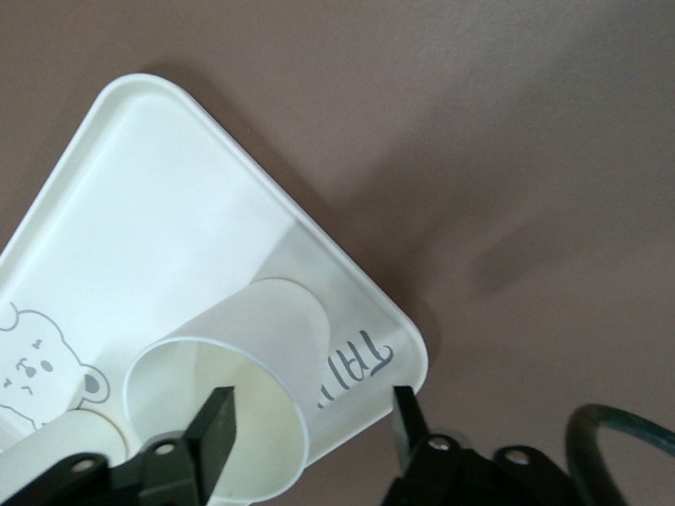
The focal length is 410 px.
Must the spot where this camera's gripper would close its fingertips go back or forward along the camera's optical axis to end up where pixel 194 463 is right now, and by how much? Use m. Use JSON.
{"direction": "back", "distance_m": 0.048}

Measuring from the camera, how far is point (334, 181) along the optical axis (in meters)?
0.204

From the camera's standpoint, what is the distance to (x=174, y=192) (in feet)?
0.718

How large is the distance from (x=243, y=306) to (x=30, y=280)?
6.97 inches

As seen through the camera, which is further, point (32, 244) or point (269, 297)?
point (32, 244)

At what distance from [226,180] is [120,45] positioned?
84 millimetres

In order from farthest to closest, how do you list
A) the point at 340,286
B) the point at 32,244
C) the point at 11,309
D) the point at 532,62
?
1. the point at 11,309
2. the point at 32,244
3. the point at 340,286
4. the point at 532,62

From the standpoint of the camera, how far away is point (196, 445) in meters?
0.118

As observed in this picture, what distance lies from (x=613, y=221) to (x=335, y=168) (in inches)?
5.17

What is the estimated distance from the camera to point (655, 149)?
173mm

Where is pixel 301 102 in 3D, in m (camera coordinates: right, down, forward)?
(-0.019, -0.073, 0.195)

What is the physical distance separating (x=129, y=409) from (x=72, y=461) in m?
0.053

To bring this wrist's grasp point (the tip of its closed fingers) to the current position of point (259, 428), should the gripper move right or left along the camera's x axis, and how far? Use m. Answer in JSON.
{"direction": "left", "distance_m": 0.026}

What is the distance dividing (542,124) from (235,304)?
0.515 feet

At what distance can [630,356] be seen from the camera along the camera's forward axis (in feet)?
0.668

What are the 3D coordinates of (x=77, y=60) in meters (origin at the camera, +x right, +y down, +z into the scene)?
(-0.136, -0.101, 0.209)

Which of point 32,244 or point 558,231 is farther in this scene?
point 32,244

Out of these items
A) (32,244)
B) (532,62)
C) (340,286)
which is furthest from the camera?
(32,244)

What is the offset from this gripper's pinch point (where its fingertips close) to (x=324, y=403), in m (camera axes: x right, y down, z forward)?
(0.001, 0.030, 0.081)

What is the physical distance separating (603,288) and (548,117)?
0.086 meters

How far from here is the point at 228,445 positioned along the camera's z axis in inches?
5.78

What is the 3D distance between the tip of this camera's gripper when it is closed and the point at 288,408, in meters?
0.032

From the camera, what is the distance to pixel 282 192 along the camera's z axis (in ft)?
0.671

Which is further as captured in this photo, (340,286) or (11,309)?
(11,309)

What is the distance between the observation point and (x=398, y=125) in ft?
0.624

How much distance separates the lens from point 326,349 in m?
0.210

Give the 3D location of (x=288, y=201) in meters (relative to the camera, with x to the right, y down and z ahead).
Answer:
(-0.026, -0.026, 0.205)
